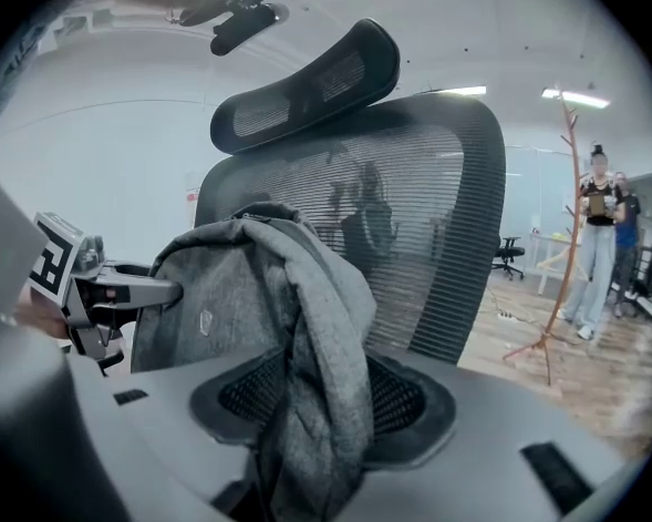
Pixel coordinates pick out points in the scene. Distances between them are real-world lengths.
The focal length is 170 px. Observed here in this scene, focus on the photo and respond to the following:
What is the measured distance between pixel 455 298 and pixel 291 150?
0.928ft

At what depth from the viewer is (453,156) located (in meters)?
0.127

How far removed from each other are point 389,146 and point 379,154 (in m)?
0.015

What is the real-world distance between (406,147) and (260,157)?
24.1cm

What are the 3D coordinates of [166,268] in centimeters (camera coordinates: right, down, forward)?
(-17.9, 0.7, 14.4)

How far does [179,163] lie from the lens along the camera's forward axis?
1.060 meters

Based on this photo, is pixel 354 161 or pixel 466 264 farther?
pixel 354 161

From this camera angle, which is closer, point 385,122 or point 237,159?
point 385,122

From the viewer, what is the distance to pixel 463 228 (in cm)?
11.9

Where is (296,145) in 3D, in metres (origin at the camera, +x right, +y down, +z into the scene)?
(-0.045, -0.179, 0.229)

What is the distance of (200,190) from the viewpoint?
31.9cm

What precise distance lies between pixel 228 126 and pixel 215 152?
153.5 centimetres

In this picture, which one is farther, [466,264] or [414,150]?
[414,150]

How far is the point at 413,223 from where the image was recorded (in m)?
0.146

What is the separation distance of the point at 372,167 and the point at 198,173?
1.502 meters

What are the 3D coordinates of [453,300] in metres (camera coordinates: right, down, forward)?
(0.103, 0.031, 0.115)

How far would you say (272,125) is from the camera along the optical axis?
23.7 centimetres

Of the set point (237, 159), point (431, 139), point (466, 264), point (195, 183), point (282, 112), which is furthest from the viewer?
point (195, 183)

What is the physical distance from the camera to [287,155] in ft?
0.779

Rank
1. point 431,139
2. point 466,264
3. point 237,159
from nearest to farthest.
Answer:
point 466,264, point 431,139, point 237,159

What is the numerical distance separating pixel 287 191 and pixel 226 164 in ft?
0.669

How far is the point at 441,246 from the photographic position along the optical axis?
12.9 centimetres

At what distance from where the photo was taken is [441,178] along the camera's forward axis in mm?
134
